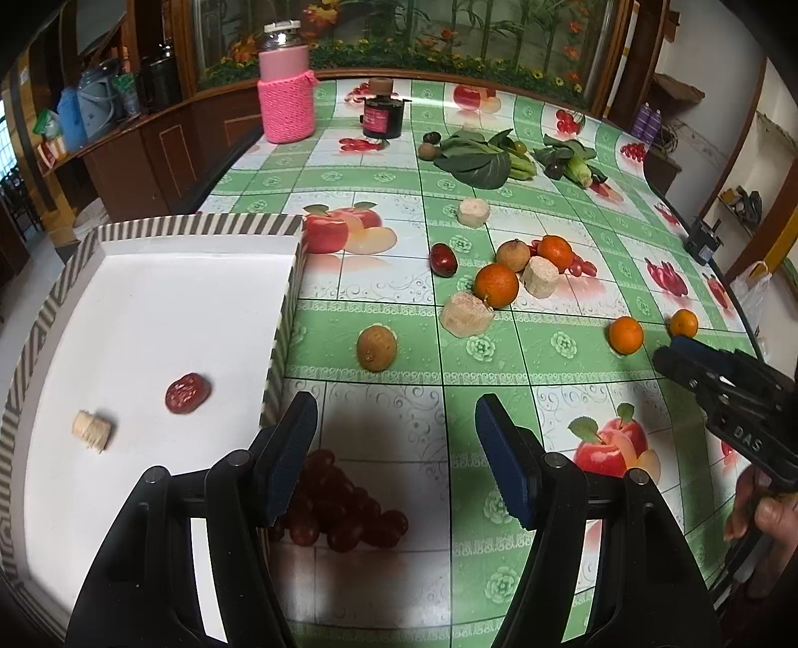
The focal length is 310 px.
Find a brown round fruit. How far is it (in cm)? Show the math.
Pixel: (377, 348)
Edge pixels: (376, 324), (376, 372)
Apparent size = 372 - 324 = 48 px
Actual size ≈ 2.7 cm
Depth = focal length × actual size / apparent size = 310 × 2.7 / 48 = 17.4 cm
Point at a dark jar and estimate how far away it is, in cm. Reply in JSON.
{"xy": [383, 116], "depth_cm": 35.2}
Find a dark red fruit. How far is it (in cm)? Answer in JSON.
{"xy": [443, 259], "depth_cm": 22.1}
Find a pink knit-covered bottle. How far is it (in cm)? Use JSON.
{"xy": [287, 90], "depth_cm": 29.6}
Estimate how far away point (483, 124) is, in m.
0.453
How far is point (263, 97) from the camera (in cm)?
30.2
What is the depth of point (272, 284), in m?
0.207
